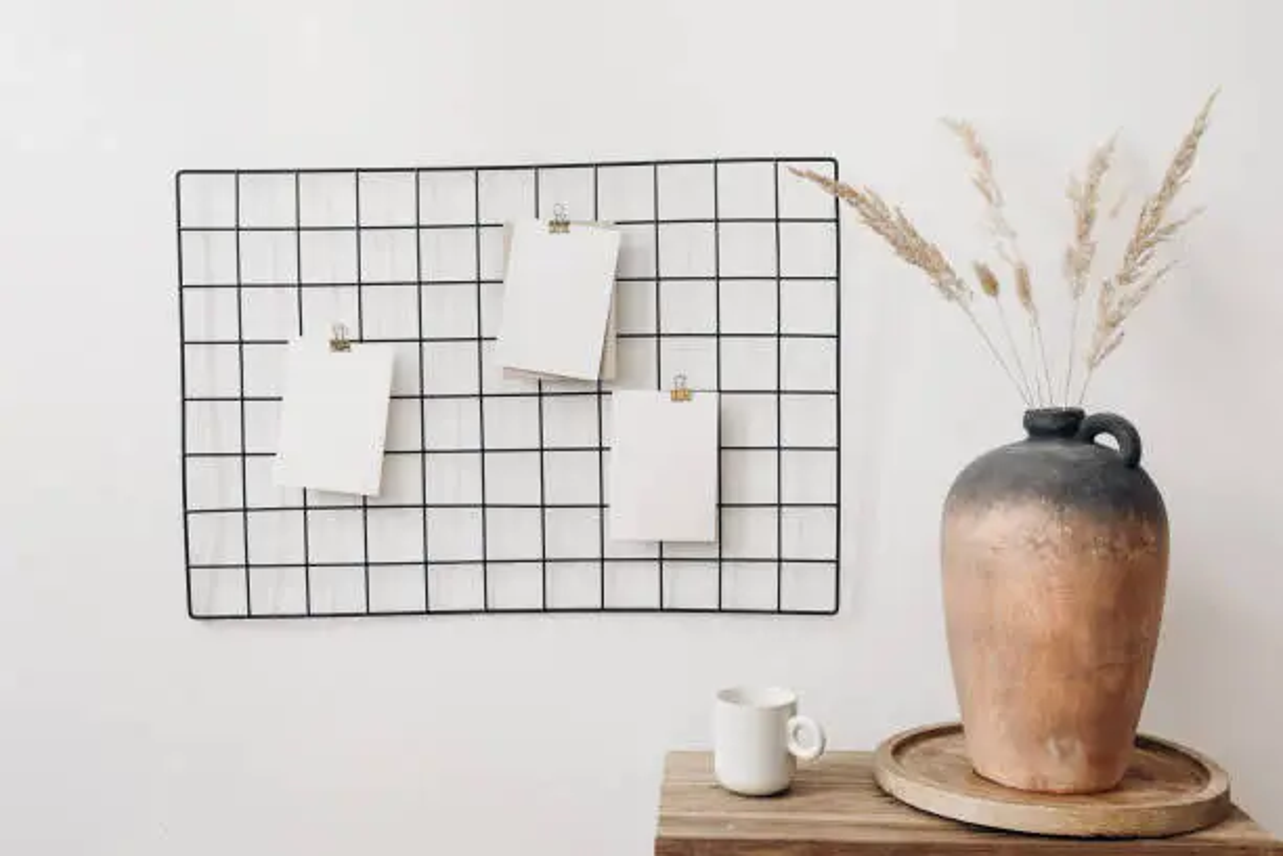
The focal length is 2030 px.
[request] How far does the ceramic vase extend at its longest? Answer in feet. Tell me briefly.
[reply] Looks like 1.0 ft.
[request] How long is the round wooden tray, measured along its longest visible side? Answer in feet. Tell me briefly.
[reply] Roughly 1.0 ft.
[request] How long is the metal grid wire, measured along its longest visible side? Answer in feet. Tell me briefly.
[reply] Around 2.1 ft long.
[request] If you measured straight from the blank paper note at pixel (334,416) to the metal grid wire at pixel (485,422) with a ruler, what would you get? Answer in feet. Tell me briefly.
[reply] Estimated: 0.5 ft.
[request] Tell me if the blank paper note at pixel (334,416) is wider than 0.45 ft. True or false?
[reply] False.
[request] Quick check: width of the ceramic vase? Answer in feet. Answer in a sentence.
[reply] It measures about 0.6 ft.
